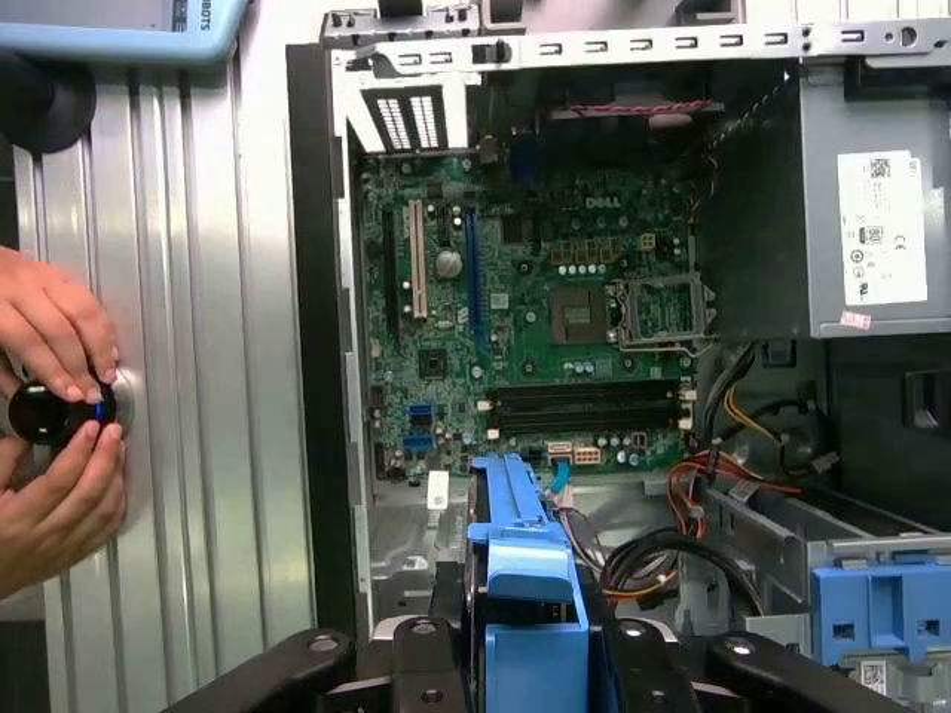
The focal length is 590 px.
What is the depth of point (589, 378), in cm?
44.0
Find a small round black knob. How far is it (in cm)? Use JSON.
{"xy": [52, 413], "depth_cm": 41.2}
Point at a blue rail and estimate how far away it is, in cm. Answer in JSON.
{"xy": [520, 594], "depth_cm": 12.1}
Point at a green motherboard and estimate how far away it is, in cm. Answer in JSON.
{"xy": [550, 327], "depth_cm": 43.8}
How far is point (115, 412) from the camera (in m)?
0.44
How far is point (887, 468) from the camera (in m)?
0.39
